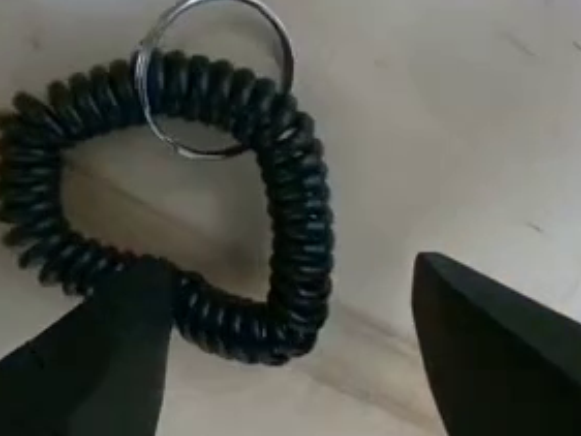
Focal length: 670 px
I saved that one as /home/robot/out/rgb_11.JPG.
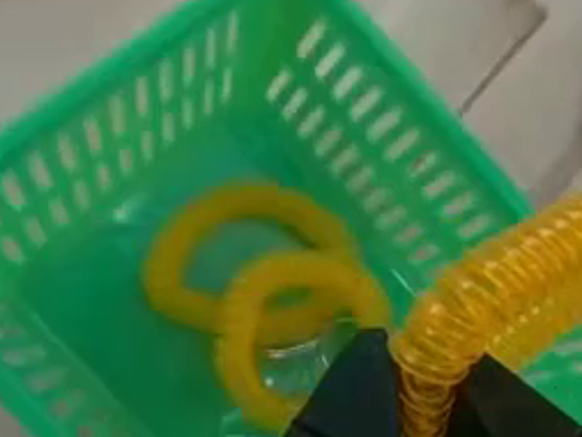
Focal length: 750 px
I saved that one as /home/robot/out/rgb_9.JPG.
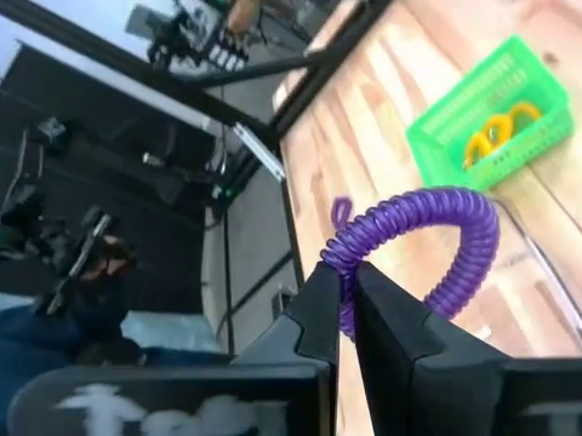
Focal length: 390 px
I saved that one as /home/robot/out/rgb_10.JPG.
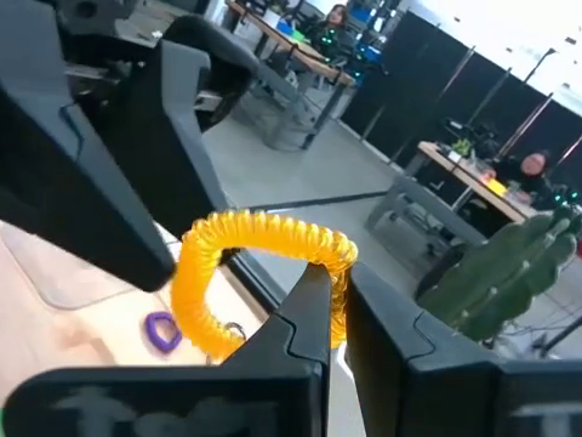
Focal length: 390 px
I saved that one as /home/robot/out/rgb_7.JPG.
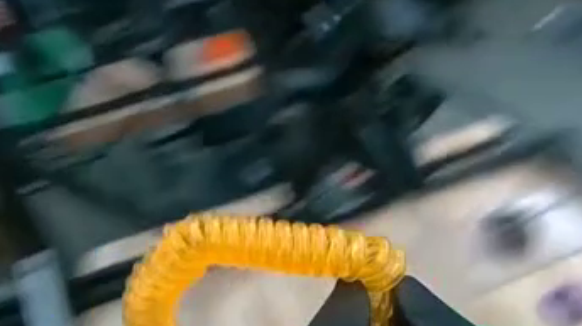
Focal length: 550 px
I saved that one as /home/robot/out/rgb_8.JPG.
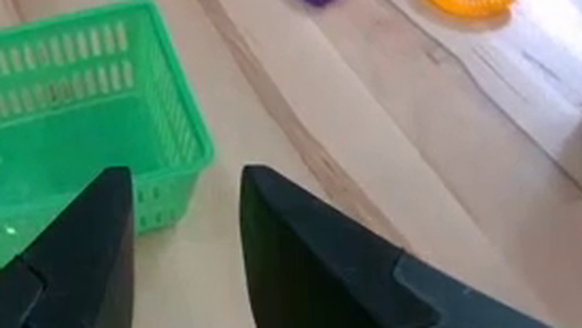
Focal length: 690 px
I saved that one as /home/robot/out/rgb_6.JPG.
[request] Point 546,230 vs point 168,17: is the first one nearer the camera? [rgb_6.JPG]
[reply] Yes.
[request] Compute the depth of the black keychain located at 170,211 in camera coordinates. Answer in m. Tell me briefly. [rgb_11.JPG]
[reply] It's about 0.110 metres away.
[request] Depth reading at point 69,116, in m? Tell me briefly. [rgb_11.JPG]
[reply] About 0.099 metres.
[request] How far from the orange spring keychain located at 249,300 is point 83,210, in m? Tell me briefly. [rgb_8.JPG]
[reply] It comes to 0.298 metres.
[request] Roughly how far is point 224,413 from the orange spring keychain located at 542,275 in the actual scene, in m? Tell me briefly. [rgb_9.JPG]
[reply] About 0.129 metres.
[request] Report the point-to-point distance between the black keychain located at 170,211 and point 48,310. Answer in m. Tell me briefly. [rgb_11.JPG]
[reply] approx 0.028 metres
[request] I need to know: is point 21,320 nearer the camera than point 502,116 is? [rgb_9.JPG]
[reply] Yes.
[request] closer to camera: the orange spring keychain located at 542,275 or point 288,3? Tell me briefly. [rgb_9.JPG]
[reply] Looks like the orange spring keychain located at 542,275.
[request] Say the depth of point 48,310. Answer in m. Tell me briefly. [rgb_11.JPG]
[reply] Depth: 0.115 metres.
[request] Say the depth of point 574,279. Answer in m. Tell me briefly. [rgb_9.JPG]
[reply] I'd say 0.097 metres.
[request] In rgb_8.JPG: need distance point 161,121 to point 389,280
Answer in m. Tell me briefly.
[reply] About 1.724 metres apart.
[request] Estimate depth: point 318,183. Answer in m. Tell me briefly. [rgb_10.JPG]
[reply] About 0.705 metres.
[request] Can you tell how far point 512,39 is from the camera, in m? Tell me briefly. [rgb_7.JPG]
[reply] The depth is 4.111 metres.
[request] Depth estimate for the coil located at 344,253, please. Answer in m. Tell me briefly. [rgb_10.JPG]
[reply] Somewhere near 0.101 metres.
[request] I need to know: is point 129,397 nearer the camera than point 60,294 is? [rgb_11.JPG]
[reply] Yes.
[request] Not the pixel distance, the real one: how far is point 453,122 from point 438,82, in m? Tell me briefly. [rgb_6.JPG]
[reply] Approximately 0.028 metres.
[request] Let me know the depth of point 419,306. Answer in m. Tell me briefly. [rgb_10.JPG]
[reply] 0.077 metres or so.
